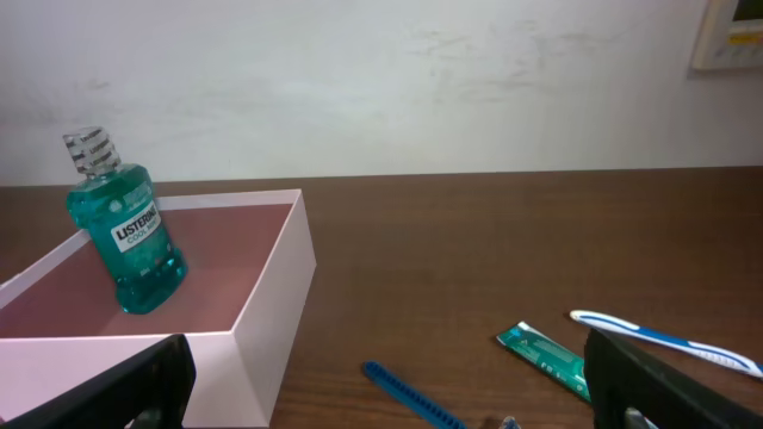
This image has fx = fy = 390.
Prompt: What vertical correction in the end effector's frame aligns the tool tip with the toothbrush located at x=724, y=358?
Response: Down by 5.4 in.

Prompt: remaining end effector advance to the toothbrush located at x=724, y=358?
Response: 5.4 in.

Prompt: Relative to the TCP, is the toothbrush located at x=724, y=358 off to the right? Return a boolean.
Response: True

